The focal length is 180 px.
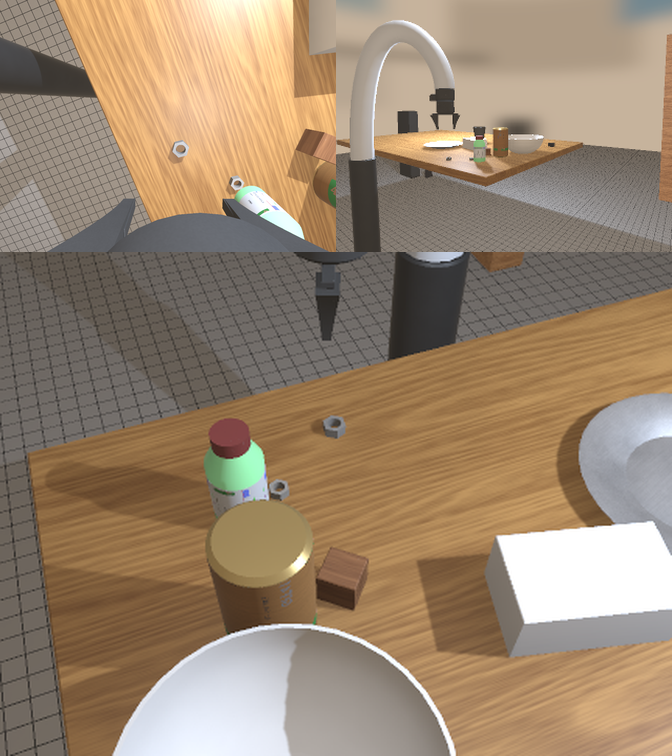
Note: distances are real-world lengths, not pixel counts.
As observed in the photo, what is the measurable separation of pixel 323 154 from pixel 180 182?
17.7 cm

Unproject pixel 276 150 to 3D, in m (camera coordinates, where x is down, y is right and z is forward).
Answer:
(0.033, 0.147, 0.244)

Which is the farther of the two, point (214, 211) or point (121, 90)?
point (214, 211)

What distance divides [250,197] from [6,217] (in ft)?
4.213

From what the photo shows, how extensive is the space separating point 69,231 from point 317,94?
121.3 centimetres

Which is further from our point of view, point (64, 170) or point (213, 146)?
point (64, 170)

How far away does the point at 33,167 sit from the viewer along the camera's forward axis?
0.929 m

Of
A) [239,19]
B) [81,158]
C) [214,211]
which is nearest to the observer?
[239,19]

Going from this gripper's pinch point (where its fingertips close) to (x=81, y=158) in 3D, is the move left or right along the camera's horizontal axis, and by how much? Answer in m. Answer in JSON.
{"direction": "left", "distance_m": 0.450}

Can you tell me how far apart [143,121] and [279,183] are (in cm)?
20.7

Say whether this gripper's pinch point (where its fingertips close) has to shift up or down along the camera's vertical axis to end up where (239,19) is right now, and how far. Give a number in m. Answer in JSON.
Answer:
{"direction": "up", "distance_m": 0.183}

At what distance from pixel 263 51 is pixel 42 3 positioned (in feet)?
3.378

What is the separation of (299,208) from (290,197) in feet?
0.074

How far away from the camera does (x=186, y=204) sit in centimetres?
25.4

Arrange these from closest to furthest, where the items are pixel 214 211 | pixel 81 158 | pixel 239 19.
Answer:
pixel 239 19 < pixel 214 211 < pixel 81 158

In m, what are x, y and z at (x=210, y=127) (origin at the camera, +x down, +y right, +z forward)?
(0.002, 0.056, 0.239)

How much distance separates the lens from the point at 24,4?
0.824 m

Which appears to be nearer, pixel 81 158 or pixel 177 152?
pixel 177 152

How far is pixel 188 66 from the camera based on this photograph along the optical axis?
0.750ft

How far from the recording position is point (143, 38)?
0.224 meters

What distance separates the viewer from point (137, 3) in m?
0.218

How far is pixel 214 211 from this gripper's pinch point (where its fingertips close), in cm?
16.3

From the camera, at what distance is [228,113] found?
0.777 feet

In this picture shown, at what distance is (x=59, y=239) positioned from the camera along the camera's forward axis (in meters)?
0.986

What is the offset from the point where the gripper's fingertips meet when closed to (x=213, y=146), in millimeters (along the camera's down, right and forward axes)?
(-24, 53, 123)

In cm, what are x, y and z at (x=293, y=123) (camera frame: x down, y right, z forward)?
(-0.3, 16.7, 23.9)

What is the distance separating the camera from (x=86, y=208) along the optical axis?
0.962m
